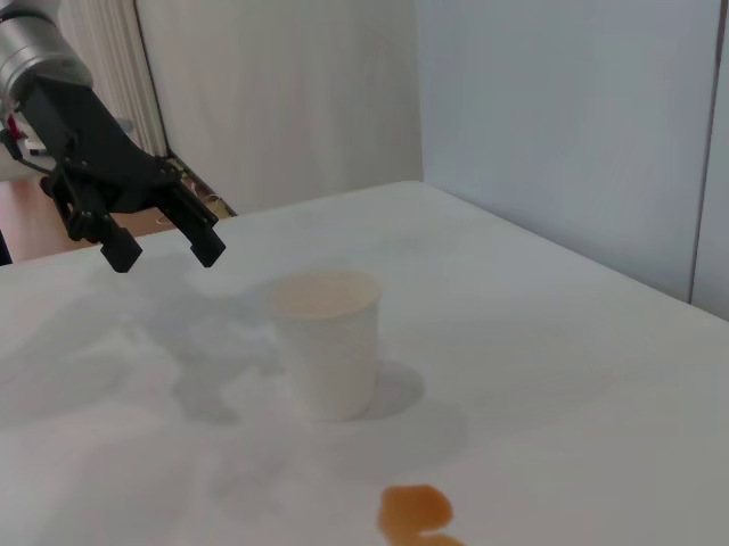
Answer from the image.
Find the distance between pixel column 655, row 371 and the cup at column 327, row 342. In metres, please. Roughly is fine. 0.22 m
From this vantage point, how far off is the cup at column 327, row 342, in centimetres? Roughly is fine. 40 cm
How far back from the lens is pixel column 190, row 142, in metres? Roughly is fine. 2.67 m
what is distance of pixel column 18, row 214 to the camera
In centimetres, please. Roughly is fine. 269 cm
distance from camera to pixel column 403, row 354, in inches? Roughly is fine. 20 in
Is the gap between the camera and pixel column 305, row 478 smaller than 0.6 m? yes
